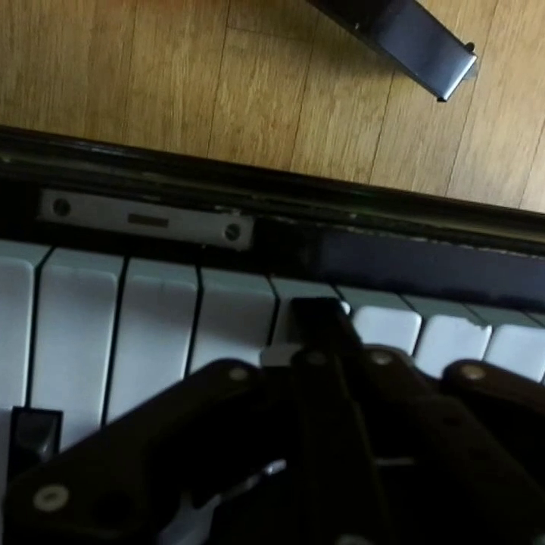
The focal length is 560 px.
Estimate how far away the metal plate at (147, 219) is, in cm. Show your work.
Real span: about 6.8 cm
Edge pixels: (42, 205), (252, 234)
Span in the image = sqrt((252 - 42)^2 + (234 - 205)^2) = 212 px
Distance = focal length * real span / span in the image = 560 * 6.8 / 212 = 18.0 cm
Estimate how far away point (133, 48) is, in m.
0.833
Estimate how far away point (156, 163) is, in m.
0.220
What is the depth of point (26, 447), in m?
0.169
